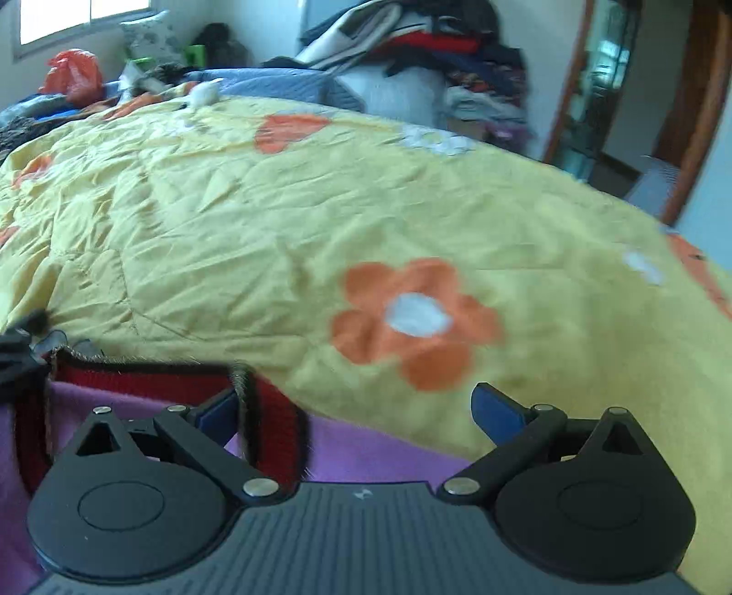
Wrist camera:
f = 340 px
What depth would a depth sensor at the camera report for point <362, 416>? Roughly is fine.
15 centimetres
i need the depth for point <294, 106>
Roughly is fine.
47 centimetres
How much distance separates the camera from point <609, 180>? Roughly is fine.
259 centimetres
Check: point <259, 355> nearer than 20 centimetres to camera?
yes
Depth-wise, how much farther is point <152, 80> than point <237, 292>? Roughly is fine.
38 centimetres
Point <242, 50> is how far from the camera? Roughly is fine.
200 centimetres
